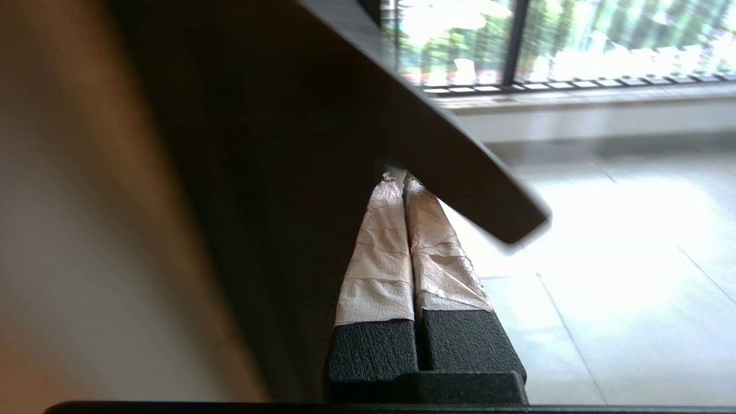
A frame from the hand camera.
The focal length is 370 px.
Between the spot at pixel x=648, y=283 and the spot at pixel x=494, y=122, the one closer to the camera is the spot at pixel x=648, y=283.
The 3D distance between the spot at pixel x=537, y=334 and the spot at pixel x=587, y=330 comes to 0.19 meters.
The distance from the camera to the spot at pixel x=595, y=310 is 1.48 meters.
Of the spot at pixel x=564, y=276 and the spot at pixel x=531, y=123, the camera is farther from the spot at pixel x=531, y=123.
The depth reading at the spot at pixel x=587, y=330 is 1.42 meters.
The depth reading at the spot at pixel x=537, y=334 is 1.43 meters.
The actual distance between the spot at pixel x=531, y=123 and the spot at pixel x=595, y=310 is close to 1.22 meters.
